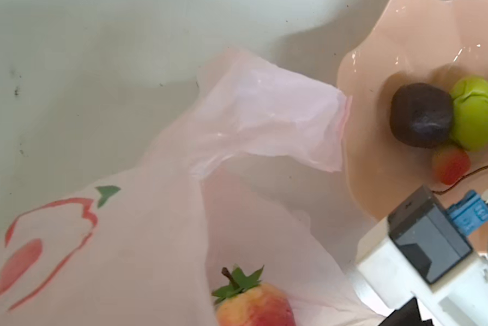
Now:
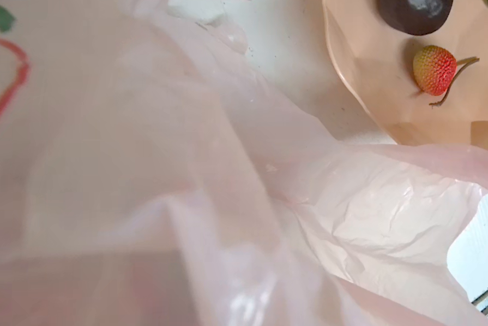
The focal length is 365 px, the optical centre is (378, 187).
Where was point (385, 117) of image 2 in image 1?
hidden
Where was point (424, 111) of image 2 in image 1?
hidden
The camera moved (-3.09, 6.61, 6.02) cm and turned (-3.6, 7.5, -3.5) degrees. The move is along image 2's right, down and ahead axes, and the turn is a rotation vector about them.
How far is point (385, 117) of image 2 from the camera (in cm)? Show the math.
In image 1: hidden, so can't triangulate
Estimated depth ≈ 31.6 cm
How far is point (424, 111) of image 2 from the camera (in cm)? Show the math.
In image 1: hidden, so can't triangulate
Estimated depth ≈ 34.2 cm
